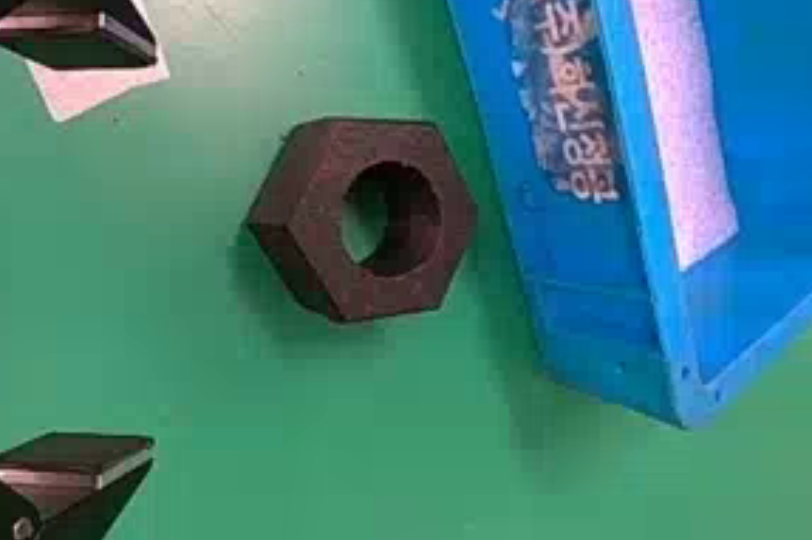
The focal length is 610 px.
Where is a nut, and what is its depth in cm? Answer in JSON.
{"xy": [340, 154], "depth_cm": 25.0}
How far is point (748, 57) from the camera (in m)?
0.416
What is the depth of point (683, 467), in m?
0.485
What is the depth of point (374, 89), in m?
0.311
